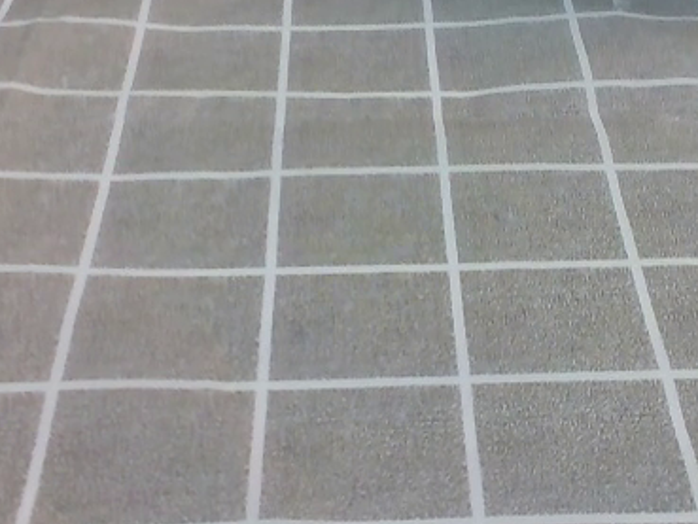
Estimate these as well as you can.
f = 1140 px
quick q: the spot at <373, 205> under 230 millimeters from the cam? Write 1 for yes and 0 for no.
0
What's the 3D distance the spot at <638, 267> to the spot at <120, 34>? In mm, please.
195 millimeters.
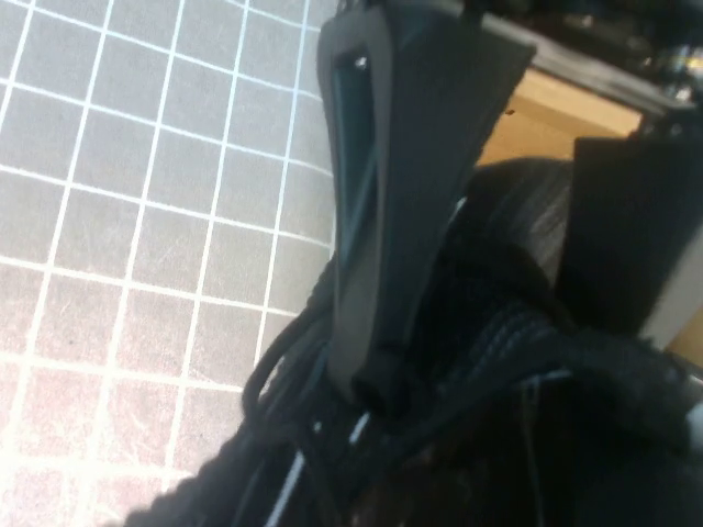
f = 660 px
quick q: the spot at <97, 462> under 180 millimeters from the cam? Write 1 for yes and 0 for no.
0
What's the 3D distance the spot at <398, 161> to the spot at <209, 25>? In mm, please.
352 millimeters.
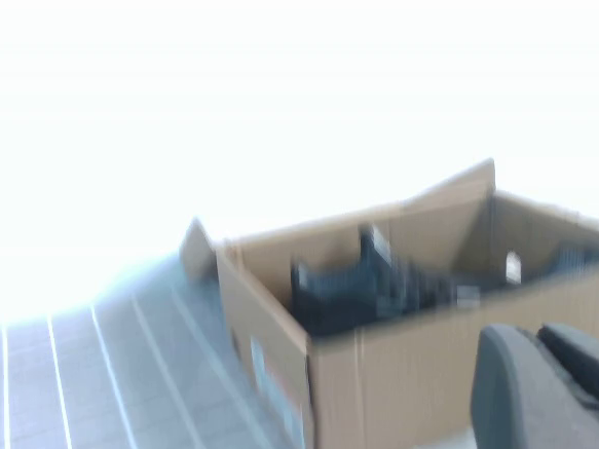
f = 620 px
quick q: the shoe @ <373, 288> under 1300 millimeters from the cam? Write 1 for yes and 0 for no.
1
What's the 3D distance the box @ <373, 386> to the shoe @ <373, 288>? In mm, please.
143 millimeters.
